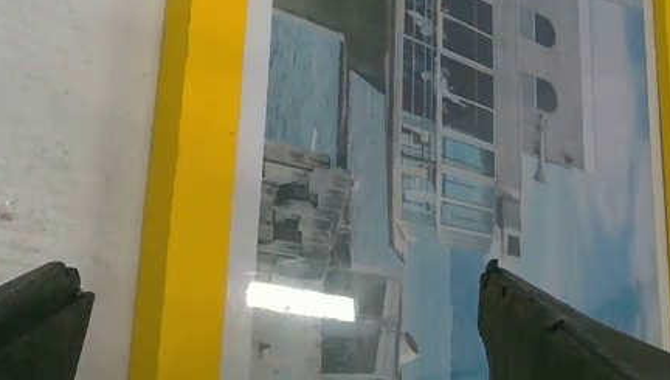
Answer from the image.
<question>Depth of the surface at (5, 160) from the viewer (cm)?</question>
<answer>18.3 centimetres.</answer>
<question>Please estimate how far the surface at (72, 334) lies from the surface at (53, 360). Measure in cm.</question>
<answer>1.1 centimetres.</answer>
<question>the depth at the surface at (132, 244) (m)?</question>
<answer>0.203 metres.</answer>
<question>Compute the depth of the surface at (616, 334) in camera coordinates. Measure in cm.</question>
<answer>10.2 centimetres.</answer>
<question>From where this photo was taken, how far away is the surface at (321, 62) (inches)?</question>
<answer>10.1 inches.</answer>
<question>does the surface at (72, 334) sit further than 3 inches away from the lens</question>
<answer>Yes.</answer>
